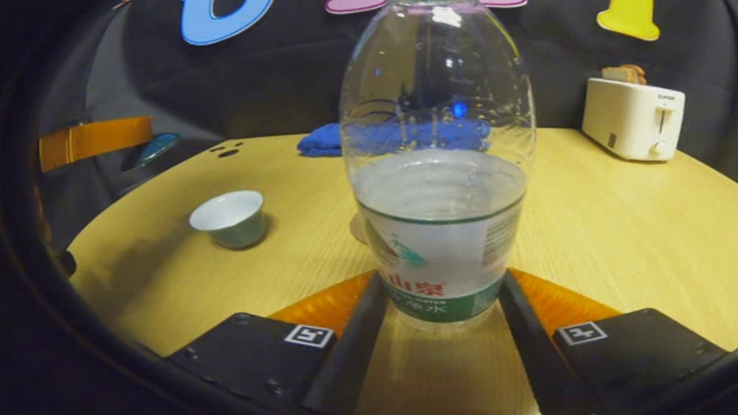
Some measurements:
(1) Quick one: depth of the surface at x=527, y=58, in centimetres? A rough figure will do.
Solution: 40 cm.
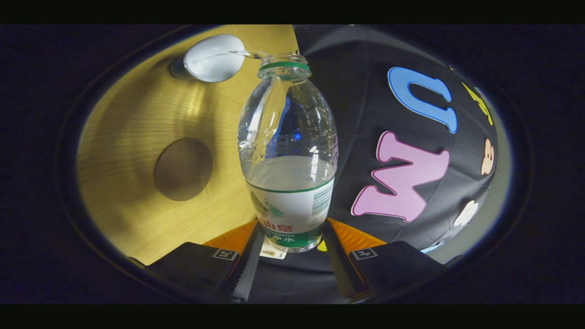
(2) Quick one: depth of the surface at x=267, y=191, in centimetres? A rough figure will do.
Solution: 8 cm.
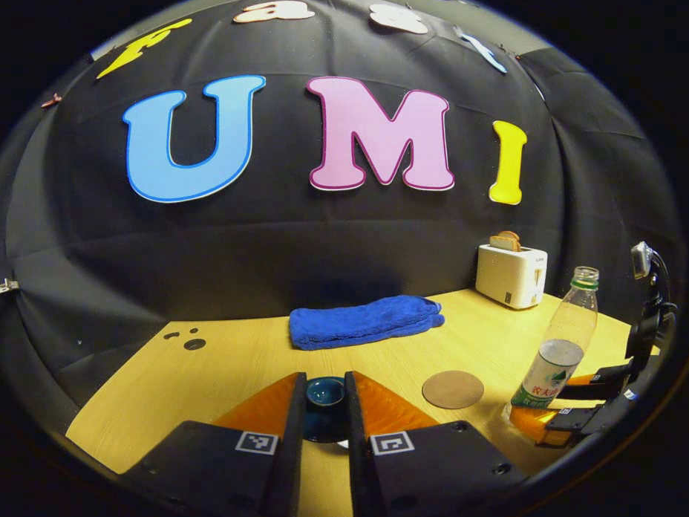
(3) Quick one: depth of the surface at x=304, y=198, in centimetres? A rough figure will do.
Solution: 47 cm.
